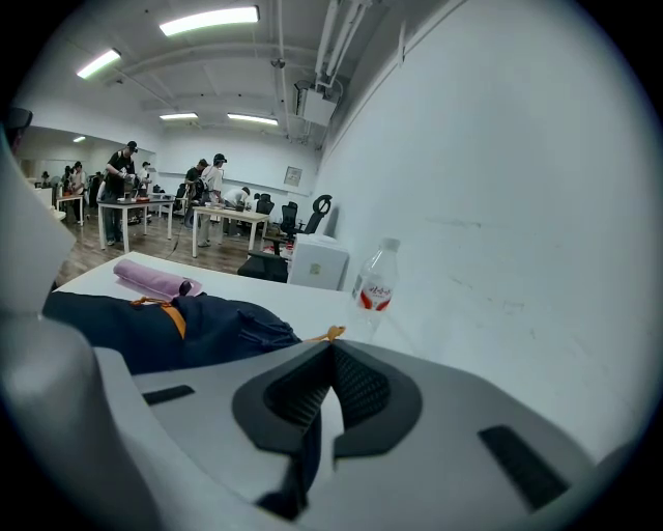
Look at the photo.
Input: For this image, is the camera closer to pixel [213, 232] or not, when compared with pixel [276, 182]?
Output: Yes.
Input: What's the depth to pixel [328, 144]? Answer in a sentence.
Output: The depth is 10.0 ft.
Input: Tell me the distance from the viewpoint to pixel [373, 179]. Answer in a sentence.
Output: Pixel [373, 179] sits about 2.4 ft away.
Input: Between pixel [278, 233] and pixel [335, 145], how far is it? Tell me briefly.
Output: About 10.7 ft.
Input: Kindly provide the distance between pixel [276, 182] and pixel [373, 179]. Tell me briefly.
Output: Roughly 14.2 ft.
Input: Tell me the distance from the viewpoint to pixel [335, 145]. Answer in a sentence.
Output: It's 7.2 ft away.
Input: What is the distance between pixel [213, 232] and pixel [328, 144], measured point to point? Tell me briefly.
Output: roughly 11.6 ft
